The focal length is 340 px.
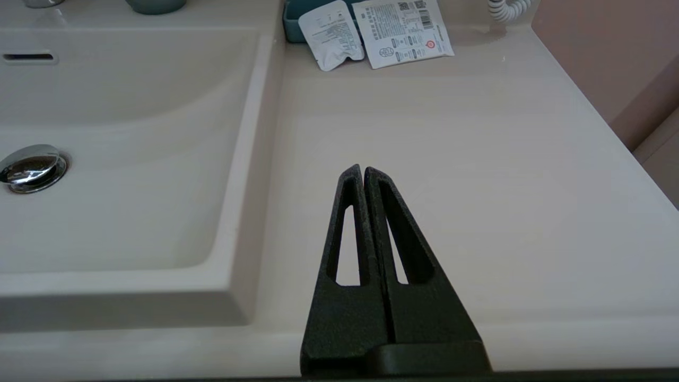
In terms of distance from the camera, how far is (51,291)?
192 millimetres

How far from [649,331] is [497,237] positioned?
11.6cm

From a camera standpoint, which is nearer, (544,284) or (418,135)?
(544,284)

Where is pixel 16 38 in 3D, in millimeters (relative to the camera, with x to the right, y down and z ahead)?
(-372, -180, 376)

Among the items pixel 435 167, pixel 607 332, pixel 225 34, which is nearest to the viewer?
pixel 607 332

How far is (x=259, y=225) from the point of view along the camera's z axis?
26.9 cm

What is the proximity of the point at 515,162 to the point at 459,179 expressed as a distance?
0.065 metres

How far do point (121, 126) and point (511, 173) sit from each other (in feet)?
1.527

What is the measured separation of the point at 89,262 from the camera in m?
0.291

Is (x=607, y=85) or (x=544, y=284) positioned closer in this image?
(x=544, y=284)

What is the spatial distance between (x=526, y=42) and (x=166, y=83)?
0.487m

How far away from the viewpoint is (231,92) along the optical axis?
0.401m

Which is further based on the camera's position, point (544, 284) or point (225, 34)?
point (225, 34)

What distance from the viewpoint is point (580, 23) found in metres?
0.500

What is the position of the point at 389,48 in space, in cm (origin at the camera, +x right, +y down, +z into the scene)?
(6.4, -18.5, 42.1)

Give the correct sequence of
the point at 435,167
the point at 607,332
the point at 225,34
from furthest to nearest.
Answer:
1. the point at 225,34
2. the point at 435,167
3. the point at 607,332

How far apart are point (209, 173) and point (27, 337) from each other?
0.614 feet

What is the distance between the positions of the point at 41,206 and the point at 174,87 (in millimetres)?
194

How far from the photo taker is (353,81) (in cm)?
40.3

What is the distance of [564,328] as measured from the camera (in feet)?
0.752

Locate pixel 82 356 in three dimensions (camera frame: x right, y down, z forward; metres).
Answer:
(-0.174, 0.110, 0.222)

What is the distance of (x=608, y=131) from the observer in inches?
13.90

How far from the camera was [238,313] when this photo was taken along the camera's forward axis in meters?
0.220
